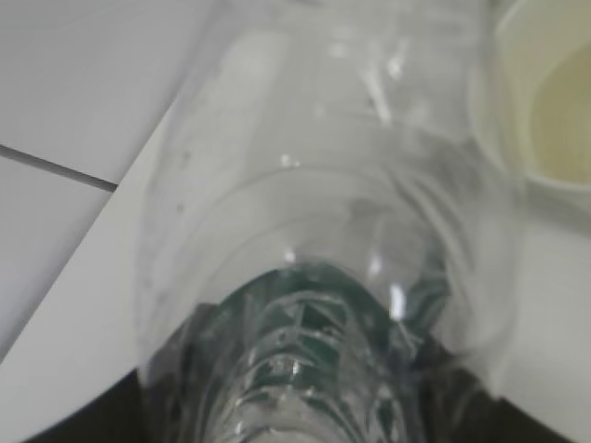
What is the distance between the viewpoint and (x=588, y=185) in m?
0.208

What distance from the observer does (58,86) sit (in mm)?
313

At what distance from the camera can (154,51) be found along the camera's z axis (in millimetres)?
348

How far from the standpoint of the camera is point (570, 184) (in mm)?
210

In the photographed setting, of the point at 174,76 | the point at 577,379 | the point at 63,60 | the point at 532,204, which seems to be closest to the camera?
the point at 577,379

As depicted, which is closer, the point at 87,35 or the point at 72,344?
the point at 87,35

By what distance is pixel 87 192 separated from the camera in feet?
1.220

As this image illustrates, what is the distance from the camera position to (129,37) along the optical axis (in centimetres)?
33.0

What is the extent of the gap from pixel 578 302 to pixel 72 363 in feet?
1.214

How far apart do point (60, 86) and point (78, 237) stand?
133 mm

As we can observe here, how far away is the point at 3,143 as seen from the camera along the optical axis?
1.011 feet

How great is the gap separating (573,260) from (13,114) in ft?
1.104

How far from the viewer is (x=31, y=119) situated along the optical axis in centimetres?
31.2

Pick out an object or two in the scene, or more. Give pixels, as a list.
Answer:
- bottle (323,231)

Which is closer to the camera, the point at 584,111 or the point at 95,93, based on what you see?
the point at 584,111

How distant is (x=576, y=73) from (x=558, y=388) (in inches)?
5.89

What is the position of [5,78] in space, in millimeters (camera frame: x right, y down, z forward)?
(-183, -90, 288)

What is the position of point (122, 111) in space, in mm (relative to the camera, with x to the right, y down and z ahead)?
(-134, -86, 354)
